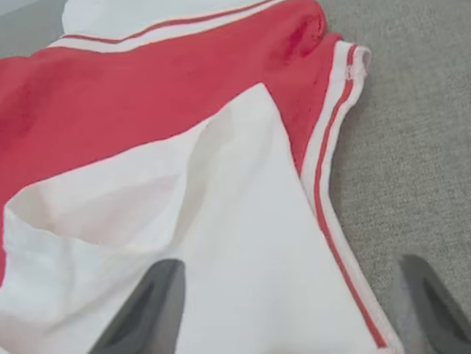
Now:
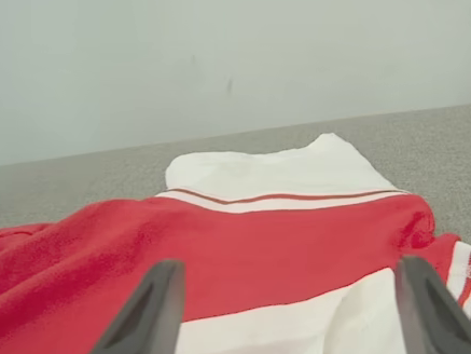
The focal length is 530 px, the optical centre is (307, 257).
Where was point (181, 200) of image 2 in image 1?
[71, 47]
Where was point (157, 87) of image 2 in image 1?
out of view
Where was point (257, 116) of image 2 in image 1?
out of view
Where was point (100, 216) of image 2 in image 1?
out of view
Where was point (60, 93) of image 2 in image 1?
out of view
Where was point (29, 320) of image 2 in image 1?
out of view
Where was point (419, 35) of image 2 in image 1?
out of view
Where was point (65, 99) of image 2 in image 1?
out of view
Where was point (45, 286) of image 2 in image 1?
out of view
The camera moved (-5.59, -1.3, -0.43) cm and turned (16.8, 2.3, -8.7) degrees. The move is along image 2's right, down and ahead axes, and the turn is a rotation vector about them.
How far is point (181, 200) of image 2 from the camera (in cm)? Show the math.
Match in image 1: (71, 47)
Lens distortion: small
With the camera's turn undone = (71, 47) rotated by (-16.8, -2.3, 8.7) degrees = (86, 178)
Parallax in x = 86 - 181 = -95 px
Pixels from centre = 86 - 307 = -221 px
Depth = (focal length * move right - pixels from centre * move ahead) / parallax = (530 * (-5.59) - (-221) * (-0.43)) / (-95) = (-2962.7 - 95.03) / (-95) = -3057.73 / (-95) = 32.2 cm
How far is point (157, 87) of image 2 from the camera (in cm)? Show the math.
Match in image 1: out of view, so can't triangulate
Estimated depth: about 62.4 cm
